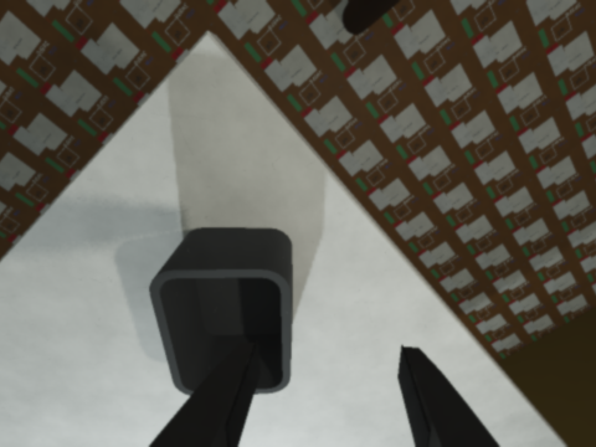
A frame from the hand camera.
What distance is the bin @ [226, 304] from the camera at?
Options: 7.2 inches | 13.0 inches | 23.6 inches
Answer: 13.0 inches
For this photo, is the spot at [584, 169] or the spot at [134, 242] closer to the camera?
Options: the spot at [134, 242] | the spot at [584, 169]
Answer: the spot at [134, 242]
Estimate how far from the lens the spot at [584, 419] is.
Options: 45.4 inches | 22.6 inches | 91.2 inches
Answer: 45.4 inches
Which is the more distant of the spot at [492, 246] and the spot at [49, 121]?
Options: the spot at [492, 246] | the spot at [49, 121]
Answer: the spot at [492, 246]
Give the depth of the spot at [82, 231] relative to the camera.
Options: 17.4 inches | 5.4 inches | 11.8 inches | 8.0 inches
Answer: 11.8 inches
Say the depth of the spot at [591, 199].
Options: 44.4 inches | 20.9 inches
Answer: 44.4 inches
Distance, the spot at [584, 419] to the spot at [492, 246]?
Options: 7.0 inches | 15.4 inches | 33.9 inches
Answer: 33.9 inches
